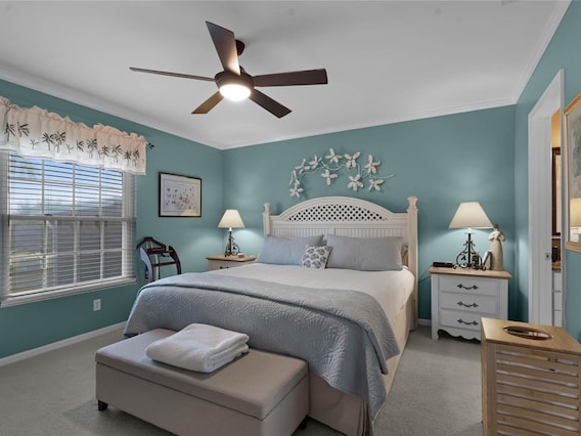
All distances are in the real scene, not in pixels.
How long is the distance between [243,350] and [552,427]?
1549 mm

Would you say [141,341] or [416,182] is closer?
[141,341]

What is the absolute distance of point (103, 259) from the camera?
348 centimetres

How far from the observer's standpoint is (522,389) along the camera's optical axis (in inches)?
54.3

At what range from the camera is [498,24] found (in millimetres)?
1981

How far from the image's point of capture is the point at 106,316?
3478 mm

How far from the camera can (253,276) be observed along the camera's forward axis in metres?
2.83

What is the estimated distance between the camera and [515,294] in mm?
3070

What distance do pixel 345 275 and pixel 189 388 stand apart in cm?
168

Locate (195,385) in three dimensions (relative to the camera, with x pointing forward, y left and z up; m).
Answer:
(1.59, 0.49, -0.88)

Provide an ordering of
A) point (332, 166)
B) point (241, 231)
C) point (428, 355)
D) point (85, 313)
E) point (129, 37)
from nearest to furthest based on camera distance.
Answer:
point (129, 37), point (428, 355), point (85, 313), point (332, 166), point (241, 231)

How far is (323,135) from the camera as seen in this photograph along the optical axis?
4274mm

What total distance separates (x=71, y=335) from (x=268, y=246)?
2.28m

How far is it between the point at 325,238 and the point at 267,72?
80.7 inches

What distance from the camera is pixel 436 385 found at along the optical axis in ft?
7.35

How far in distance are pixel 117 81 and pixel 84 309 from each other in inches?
93.6

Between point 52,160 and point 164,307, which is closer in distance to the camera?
point 164,307

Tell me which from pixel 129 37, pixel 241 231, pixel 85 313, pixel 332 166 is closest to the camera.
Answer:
pixel 129 37

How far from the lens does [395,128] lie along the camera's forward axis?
12.4ft

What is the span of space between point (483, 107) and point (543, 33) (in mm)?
1301

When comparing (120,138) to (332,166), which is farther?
(332,166)

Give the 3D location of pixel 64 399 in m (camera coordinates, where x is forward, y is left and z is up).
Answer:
(2.15, 1.59, -1.28)

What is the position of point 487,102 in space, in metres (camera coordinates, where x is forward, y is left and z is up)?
(3.24, -2.17, 1.26)
